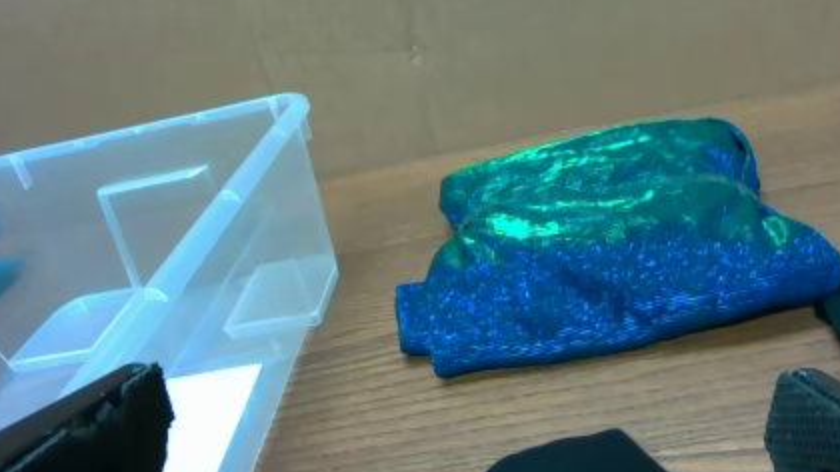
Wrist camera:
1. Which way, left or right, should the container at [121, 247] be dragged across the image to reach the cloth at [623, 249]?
Right
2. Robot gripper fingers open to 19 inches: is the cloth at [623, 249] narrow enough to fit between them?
Yep
